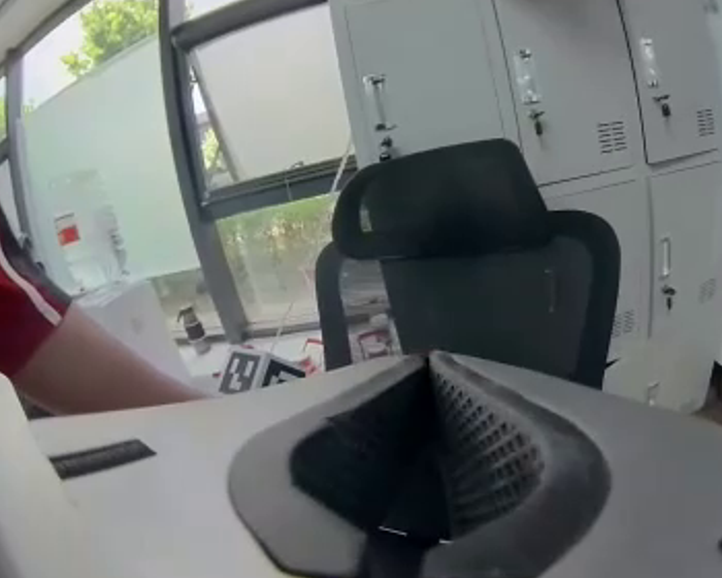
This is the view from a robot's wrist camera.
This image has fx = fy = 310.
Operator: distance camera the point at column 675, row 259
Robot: 53.2 cm from the camera.
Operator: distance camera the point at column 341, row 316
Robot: 63.4 cm from the camera.
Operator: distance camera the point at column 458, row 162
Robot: 43.4 cm from the camera.
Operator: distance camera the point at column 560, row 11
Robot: 37.3 cm from the camera.
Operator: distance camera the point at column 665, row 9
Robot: 29.9 cm from the camera.
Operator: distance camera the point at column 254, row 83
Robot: 125.5 cm from the camera.
